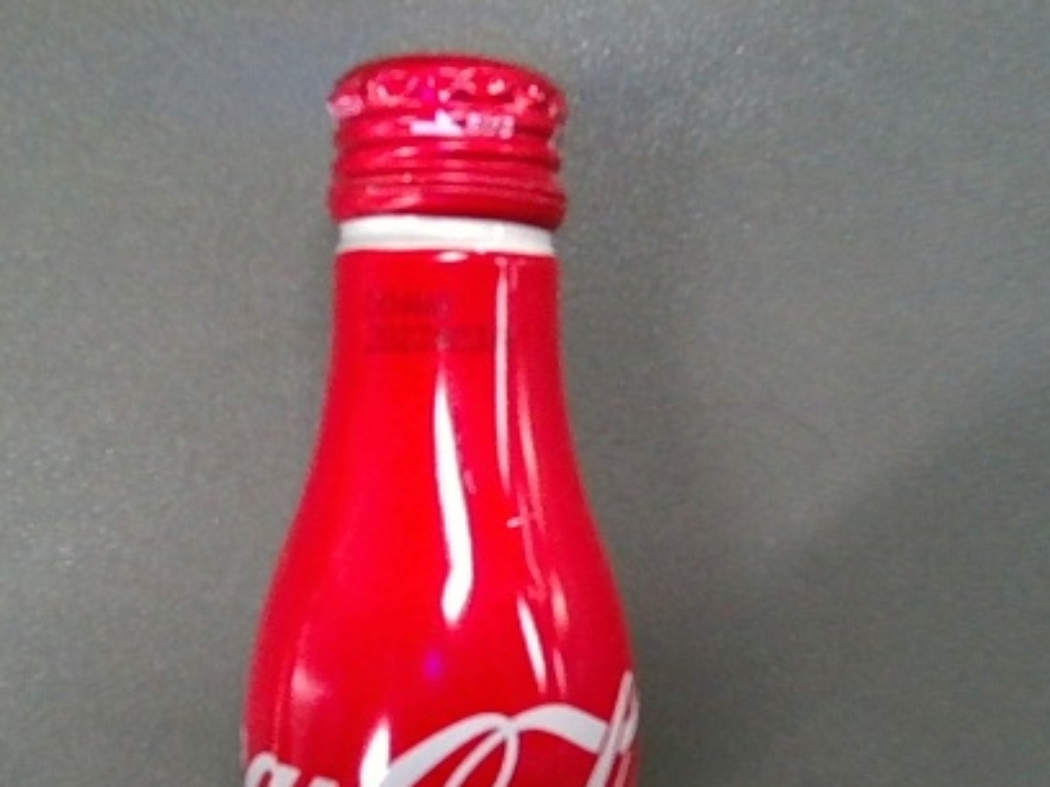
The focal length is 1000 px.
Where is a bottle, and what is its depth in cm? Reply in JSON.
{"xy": [438, 734], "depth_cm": 10.5}
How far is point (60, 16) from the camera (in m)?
0.14
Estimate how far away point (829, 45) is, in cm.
13.9
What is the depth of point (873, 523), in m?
0.15
